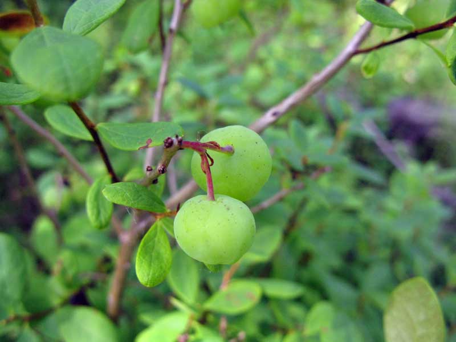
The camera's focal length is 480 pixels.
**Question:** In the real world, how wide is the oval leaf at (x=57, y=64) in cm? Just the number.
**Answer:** 1.0

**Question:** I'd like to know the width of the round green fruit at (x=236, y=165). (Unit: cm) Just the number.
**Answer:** 1.1

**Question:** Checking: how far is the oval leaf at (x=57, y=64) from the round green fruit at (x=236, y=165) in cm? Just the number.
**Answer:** 2.7

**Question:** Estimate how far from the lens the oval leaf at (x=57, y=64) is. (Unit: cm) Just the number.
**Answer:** 5.3

